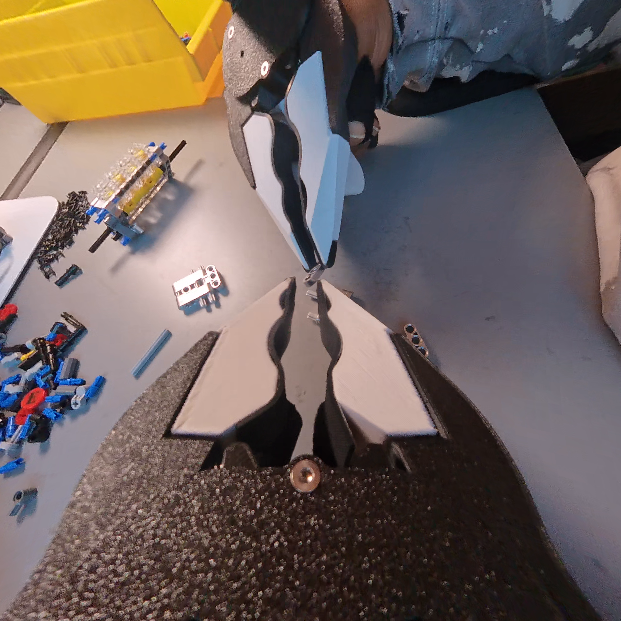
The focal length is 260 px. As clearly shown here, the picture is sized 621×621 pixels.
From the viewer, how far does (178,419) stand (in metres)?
0.066

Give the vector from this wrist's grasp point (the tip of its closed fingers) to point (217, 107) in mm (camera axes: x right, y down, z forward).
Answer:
(-118, -244, 179)

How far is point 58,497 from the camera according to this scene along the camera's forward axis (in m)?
0.167

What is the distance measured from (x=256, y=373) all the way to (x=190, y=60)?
37.6 cm

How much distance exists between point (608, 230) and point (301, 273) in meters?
0.210

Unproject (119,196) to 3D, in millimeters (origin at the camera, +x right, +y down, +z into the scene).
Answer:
(-171, -101, 233)

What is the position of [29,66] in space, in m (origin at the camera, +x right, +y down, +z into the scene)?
(-0.335, -0.291, 0.311)

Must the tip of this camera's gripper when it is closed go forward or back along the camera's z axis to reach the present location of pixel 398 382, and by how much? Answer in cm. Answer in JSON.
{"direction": "back", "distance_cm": 7.5}

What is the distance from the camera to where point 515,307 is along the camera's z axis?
0.557ft

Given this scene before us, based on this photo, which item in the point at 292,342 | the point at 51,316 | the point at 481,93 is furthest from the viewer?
the point at 481,93

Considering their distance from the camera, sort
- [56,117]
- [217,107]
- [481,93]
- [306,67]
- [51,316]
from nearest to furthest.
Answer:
[306,67]
[51,316]
[481,93]
[217,107]
[56,117]

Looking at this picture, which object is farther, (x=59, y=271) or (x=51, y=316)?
(x=59, y=271)

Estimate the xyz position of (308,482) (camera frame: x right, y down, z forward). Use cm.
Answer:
(0.0, 3.5, 5.3)

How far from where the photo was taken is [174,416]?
67 millimetres

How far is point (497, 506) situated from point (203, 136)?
394mm

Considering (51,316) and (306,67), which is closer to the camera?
(306,67)

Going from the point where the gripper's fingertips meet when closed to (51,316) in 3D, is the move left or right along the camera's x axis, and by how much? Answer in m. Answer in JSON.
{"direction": "left", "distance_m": 0.230}

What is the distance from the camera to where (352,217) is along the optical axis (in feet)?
0.735

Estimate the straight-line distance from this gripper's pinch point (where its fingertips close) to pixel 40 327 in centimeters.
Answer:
25.0

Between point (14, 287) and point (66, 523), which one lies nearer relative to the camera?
point (66, 523)

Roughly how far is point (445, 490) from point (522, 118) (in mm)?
325

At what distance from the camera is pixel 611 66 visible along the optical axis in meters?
0.279

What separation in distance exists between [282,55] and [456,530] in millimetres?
202

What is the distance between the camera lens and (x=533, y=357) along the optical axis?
156 mm

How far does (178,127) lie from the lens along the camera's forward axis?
0.328m

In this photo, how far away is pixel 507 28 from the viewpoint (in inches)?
8.02

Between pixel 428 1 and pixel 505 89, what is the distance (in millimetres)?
132
